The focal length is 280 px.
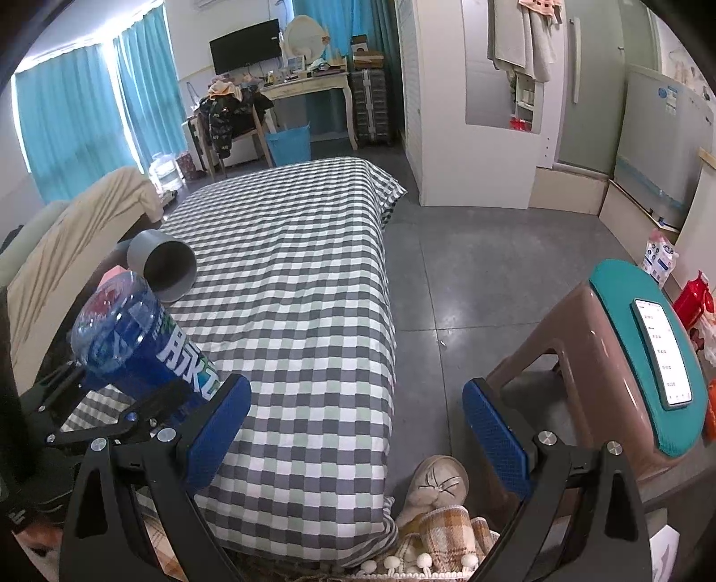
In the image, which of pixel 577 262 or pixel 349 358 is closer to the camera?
pixel 349 358

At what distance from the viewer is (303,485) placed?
0.137 m

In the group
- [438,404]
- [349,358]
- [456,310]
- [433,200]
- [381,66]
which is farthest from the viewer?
[381,66]

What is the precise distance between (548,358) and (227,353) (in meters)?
0.847

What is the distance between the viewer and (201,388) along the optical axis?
0.158 meters

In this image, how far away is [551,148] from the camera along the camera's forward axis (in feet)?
3.241

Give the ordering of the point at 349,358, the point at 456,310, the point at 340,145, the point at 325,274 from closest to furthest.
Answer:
the point at 349,358
the point at 325,274
the point at 456,310
the point at 340,145

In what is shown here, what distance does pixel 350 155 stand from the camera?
197.8 cm

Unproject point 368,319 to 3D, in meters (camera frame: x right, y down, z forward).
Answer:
(0.009, 0.015, 0.219)

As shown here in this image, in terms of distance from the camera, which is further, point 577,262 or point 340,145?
point 340,145

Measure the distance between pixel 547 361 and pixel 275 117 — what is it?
2.749 m

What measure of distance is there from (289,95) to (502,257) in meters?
2.027

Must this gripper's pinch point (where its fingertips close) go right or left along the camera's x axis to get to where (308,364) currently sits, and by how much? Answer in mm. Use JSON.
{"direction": "left", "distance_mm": 37}

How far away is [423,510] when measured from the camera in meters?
0.373

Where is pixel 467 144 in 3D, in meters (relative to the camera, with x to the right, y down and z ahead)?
(0.496, -0.708, 1.039)

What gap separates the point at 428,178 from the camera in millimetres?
1201

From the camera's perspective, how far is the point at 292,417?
0.551ft

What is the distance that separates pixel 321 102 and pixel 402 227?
1.811 m

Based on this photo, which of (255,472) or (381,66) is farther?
(381,66)

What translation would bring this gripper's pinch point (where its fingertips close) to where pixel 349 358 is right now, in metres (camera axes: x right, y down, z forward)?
(-0.007, 0.004, 0.065)

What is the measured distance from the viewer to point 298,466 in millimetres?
145

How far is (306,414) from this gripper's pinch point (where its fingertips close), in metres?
0.064

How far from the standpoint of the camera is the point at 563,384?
2.029 ft

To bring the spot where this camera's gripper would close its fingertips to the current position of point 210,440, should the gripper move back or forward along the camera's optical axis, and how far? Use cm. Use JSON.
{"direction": "back", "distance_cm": 5.8}

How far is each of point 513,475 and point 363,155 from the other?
88.50 inches

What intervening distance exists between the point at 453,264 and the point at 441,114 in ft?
2.182

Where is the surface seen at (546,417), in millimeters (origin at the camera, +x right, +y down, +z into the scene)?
(509, 315, 569)
